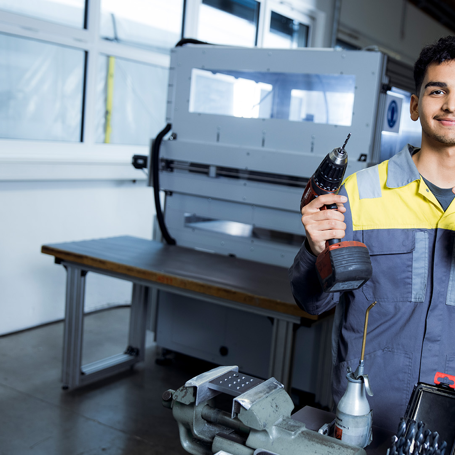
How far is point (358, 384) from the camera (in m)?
0.904
